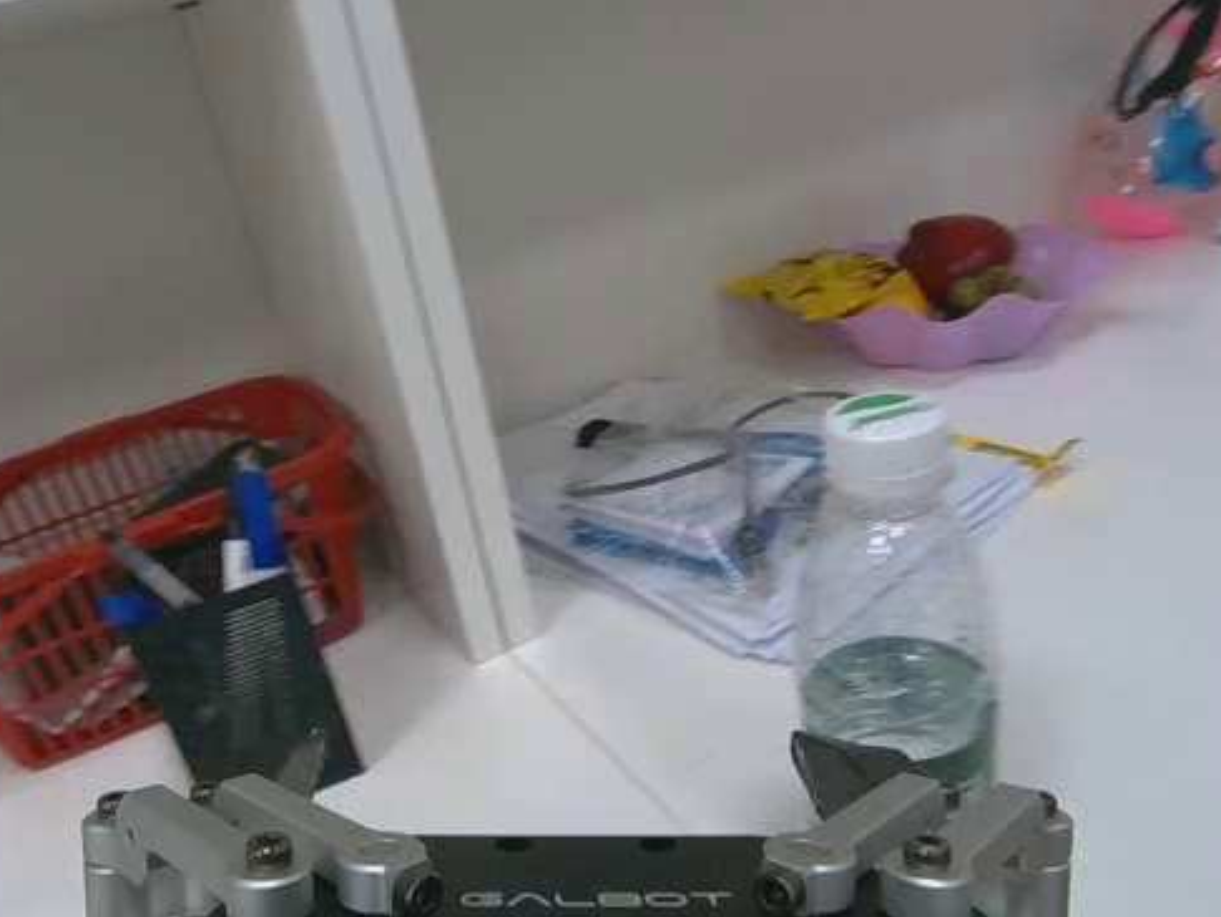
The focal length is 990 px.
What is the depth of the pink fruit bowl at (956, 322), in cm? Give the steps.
True size ≈ 18.2 cm
Edges: (877, 363), (1103, 248)
Size in pixels = √((1103 − 877)² + (363 − 248)²) = 254 px
Depth = focal length × true size / size in pixels = 990 × 18.2 / 254 = 70.9 cm
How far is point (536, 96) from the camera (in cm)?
67.0
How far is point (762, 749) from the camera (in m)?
0.415
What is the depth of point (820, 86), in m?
0.767
